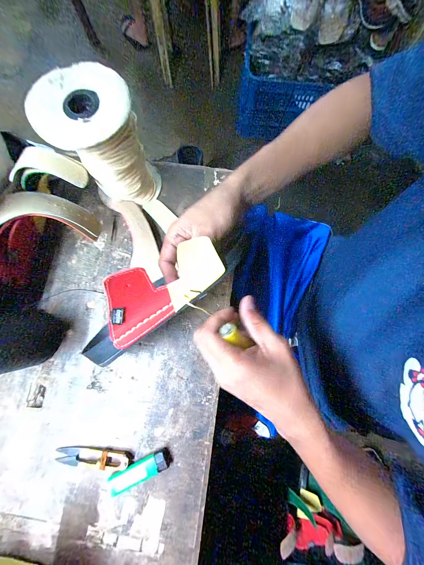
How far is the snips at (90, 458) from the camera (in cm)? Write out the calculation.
Edge pixels: (56, 452), (134, 458)
Actual size ≈ 10.4 cm
Apparent size = sqrt((134 - 56)^2 + (458 - 452)^2) = 78 px
Focal length ≈ 210 px
Depth = focal length * actual size / apparent size = 210 * 10.4 / 78 = 28.0 cm
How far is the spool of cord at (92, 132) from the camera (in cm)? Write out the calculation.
Edge pixels: (80, 61), (126, 200)
Actual size ≈ 19.8 cm
Apparent size = sqrt((126 - 80)^2 + (200 - 61)^2) = 146 px
Depth = focal length * actual size / apparent size = 210 * 19.8 / 146 = 28.5 cm
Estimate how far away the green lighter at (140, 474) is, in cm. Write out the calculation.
Edge pixels: (108, 489), (171, 454)
Actual size ≈ 9.5 cm
Apparent size = sqrt((171 - 108)^2 + (489 - 454)^2) = 72 px
Depth = focal length * actual size / apparent size = 210 * 9.5 / 72 = 27.7 cm
